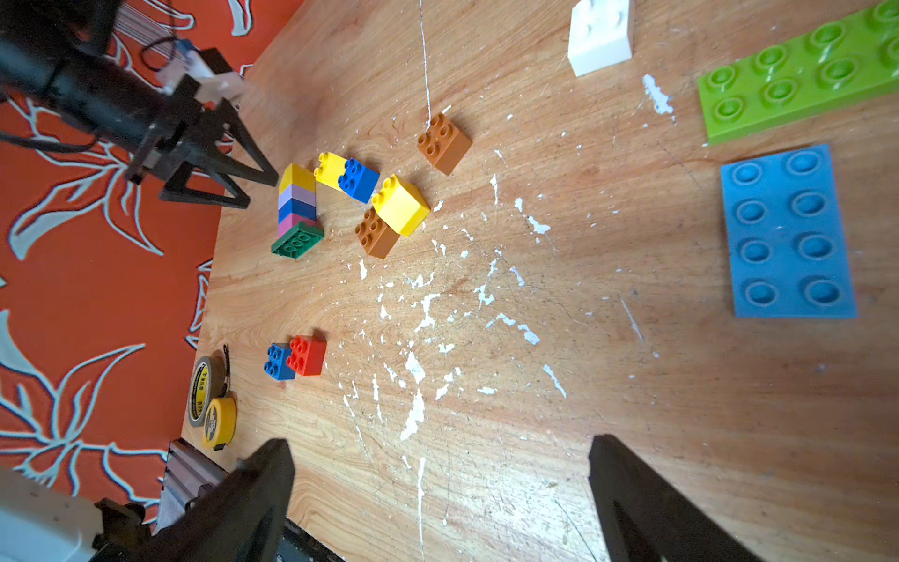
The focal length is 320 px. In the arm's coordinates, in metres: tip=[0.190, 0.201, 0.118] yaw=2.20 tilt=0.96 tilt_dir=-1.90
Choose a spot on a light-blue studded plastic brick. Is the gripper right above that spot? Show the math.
Light-blue studded plastic brick: pixel (791, 279)
Spot straight below the gripper: (563, 415)
Offset right in the picture ≈ 0.097 m
Offset up in the picture ≈ 0.055 m
Picture right, in the arm's axes = (cos(yaw), sin(yaw)) = (cos(2.20), sin(2.20)) = (-0.589, 0.808)
Picture up, in the arm's axes = (-sin(yaw), cos(yaw)) = (-0.808, -0.589)
Move = offset right × picture right + offset up × picture up = 0.097 × (-0.589, 0.808) + 0.055 × (-0.808, -0.589) = (-0.102, 0.046) m
New position = tip + move = (0.190, 0.201) + (-0.102, 0.046) = (0.088, 0.247) m
Length of the move = √((-0.102)² + 0.046²) = 0.112 m
Lined up (within 0.02 m)? 0.112 ≥ 0.02, so no
